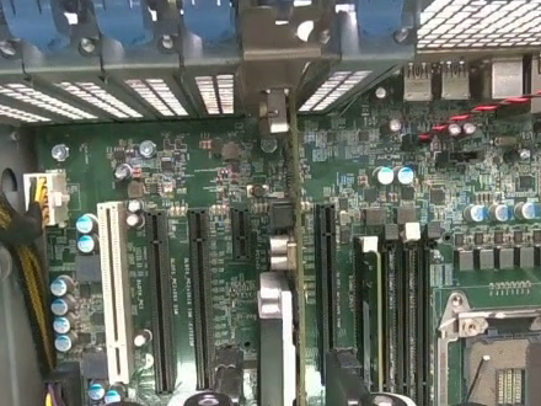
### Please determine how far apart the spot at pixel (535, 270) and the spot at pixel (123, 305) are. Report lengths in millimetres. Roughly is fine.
From the spot at pixel (535, 270) to the spot at pixel (123, 305) it is 206 millimetres.

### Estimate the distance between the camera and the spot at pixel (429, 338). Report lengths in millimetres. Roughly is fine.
In this image, the depth of the spot at pixel (429, 338) is roughly 245 millimetres.

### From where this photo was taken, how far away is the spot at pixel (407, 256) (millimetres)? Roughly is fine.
The spot at pixel (407, 256) is at a depth of 239 millimetres.

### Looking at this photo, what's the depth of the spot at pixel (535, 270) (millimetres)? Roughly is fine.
The image puts the spot at pixel (535, 270) at a depth of 248 millimetres.

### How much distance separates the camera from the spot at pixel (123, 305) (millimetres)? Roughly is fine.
The distance between the lens and the spot at pixel (123, 305) is 223 millimetres.

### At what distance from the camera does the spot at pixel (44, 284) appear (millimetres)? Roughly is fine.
The image puts the spot at pixel (44, 284) at a depth of 224 millimetres.

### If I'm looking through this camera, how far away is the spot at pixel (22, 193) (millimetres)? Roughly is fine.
The range from the camera to the spot at pixel (22, 193) is 223 millimetres.

